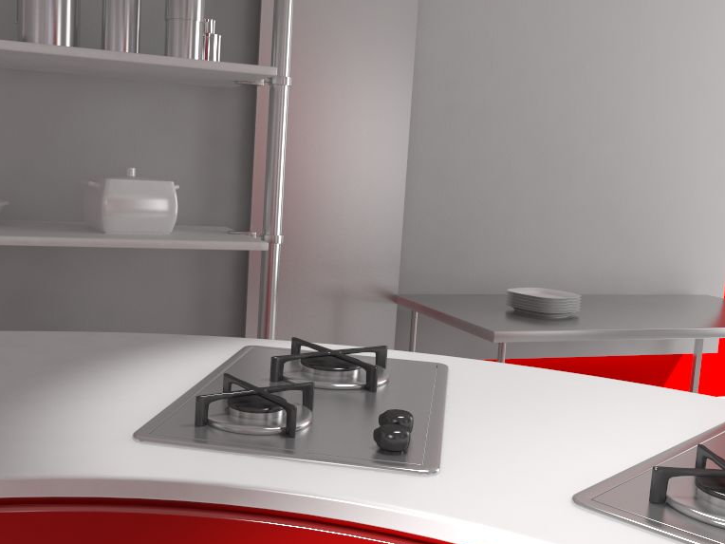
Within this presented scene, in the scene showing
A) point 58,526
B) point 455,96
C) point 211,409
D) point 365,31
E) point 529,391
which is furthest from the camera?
point 455,96

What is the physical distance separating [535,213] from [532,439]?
2.70 metres

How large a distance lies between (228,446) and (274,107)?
6.59 feet

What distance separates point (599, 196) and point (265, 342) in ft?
8.66

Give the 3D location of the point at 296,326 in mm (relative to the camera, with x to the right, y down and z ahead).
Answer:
(-244, 200, 3101)

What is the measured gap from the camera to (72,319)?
285cm

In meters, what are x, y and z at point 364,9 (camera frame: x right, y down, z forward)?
(0.01, -0.95, 3.04)

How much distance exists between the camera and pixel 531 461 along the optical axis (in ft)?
2.76

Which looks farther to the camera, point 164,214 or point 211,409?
point 164,214

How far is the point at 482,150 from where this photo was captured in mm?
3385

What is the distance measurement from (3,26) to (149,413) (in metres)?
2.18

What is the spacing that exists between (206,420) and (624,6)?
10.6 feet

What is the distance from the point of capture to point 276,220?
2.73 metres

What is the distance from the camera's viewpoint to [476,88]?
3.34 meters

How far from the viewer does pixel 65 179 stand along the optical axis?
277cm

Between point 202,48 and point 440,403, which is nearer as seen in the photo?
point 440,403

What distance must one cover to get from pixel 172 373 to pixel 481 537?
530 millimetres

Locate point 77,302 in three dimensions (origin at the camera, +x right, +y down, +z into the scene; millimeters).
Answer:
(-980, 105, 2846)

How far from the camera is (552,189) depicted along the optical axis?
3.54 meters

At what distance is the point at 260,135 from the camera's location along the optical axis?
2.95 m

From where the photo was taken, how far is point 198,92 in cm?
291

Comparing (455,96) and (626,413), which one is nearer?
(626,413)

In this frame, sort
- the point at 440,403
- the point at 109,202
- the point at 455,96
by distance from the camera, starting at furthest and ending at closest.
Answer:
the point at 455,96 → the point at 109,202 → the point at 440,403
